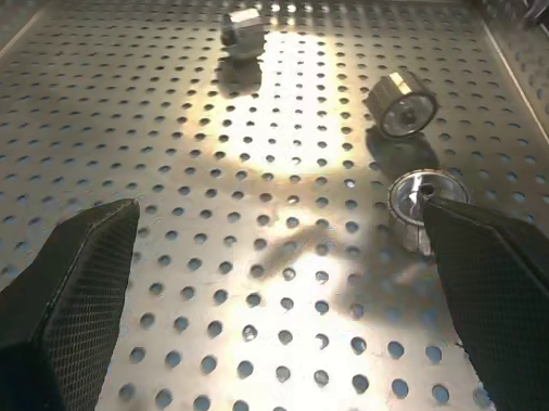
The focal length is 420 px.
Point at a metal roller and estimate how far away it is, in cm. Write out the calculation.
Location: (400, 103)
Edge pixels: (377, 84), (422, 128)
Size in the image = √((422 - 377)² + (128 - 84)²) = 63 px
Real size ≈ 3.7 cm
Depth = focal length × real size / size in the image = 420 × 3.7 / 63 = 24.7 cm
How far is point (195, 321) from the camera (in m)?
0.180
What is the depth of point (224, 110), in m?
0.280
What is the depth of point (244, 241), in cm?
20.8
